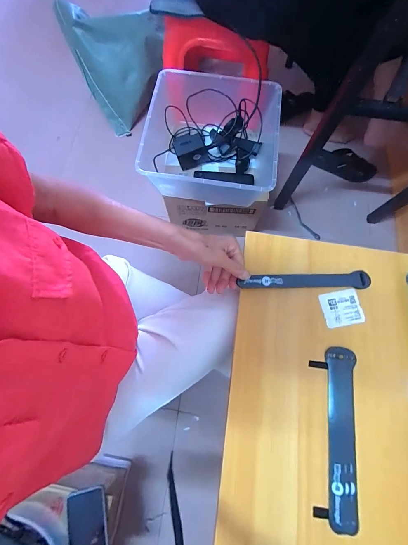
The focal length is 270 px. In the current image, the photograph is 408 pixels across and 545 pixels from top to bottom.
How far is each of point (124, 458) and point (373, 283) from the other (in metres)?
0.799

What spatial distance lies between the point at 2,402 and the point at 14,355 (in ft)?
0.103

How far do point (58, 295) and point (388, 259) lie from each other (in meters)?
0.463

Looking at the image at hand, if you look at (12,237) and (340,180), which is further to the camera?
(340,180)

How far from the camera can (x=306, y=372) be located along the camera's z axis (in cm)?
39.6

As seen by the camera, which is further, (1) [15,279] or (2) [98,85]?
(2) [98,85]

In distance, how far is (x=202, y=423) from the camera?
836 millimetres

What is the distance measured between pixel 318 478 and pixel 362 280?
261mm

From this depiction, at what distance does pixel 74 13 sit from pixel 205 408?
4.586 feet

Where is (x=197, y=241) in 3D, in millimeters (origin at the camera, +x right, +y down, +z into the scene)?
(-8, -47, 361)

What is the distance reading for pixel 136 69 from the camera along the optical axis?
0.879 metres

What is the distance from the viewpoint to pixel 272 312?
41.6 cm

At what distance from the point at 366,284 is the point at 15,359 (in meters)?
0.437

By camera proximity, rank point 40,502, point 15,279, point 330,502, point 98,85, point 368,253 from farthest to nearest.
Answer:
point 98,85
point 40,502
point 368,253
point 330,502
point 15,279

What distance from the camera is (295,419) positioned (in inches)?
15.31

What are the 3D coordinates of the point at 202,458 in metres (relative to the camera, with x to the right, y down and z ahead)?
(-0.002, 0.494, 0.822)

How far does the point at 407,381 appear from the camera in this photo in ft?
1.278

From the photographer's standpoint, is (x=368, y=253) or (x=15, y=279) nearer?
(x=15, y=279)

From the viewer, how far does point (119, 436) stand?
83.9 cm

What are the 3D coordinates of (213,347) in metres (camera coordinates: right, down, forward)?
(0.016, 0.107, 0.426)

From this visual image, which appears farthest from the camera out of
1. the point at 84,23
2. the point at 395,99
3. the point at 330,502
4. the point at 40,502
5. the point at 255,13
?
the point at 84,23

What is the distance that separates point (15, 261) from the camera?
215mm

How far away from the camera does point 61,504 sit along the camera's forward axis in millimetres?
657
